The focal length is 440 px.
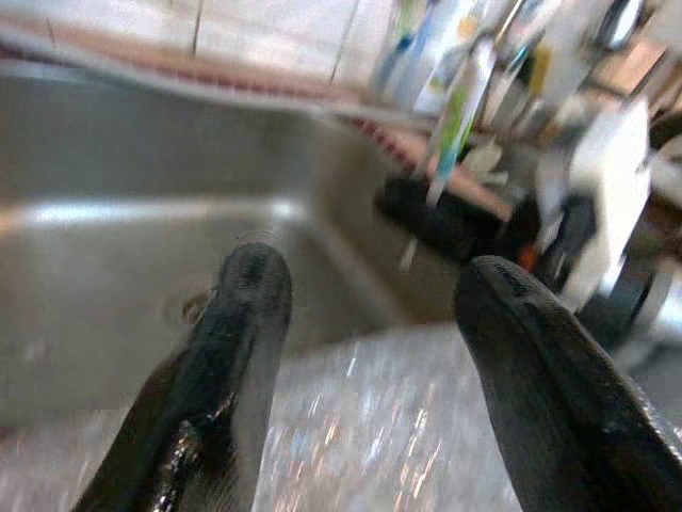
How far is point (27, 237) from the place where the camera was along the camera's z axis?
0.387m

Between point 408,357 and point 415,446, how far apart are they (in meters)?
0.041

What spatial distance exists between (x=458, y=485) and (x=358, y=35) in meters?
0.564

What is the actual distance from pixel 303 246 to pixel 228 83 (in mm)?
207

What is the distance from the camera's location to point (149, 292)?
1.330ft

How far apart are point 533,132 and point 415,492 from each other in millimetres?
820

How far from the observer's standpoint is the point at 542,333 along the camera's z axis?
69 millimetres

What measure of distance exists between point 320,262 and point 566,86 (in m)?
0.621

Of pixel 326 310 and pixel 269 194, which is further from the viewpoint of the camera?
pixel 269 194

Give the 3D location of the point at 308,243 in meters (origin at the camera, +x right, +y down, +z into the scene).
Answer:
(-0.046, -0.015, 0.547)

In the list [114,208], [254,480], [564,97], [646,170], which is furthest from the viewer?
[564,97]

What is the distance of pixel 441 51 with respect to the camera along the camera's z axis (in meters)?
0.566

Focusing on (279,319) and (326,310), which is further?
(326,310)

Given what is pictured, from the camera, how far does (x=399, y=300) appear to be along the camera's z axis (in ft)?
1.591

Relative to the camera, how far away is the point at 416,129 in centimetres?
56.8

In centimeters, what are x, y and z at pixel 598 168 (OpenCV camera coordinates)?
(10.0, -3.5, 16.8)

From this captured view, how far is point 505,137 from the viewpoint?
783 mm

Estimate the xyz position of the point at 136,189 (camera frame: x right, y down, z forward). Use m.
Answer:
(-0.218, -0.070, 0.449)

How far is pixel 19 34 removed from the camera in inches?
12.82

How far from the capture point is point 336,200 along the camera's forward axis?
0.542 meters

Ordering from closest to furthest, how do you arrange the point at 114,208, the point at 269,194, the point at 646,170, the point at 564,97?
1. the point at 646,170
2. the point at 114,208
3. the point at 269,194
4. the point at 564,97

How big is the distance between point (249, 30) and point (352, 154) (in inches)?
7.20

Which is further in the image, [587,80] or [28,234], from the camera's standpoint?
[587,80]
